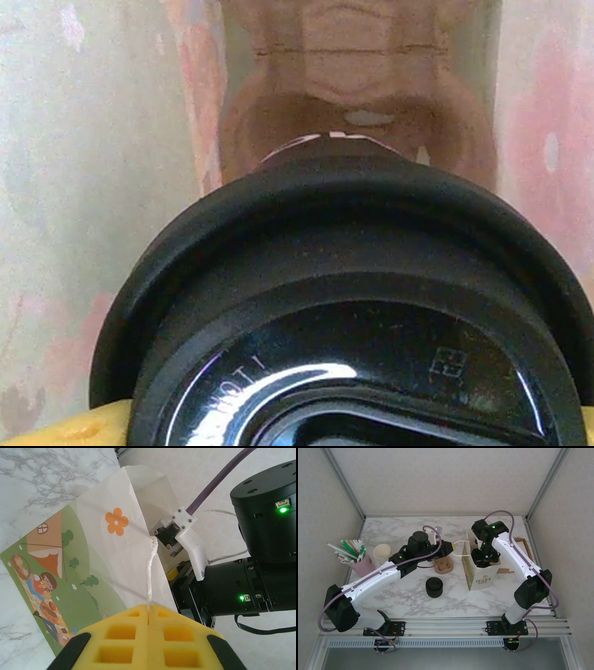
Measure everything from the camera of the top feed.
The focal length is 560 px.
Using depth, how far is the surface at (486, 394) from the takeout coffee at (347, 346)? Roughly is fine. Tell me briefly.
Roughly 0.02 metres in a straight line.
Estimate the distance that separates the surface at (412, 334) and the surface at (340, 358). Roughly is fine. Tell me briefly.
That's roughly 0.01 metres.
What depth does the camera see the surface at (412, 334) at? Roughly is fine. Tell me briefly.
Approximately 0.07 metres.
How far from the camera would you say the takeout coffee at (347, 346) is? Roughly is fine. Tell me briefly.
About 0.07 metres.
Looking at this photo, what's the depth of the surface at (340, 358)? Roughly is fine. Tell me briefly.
Somewhere near 0.07 metres.
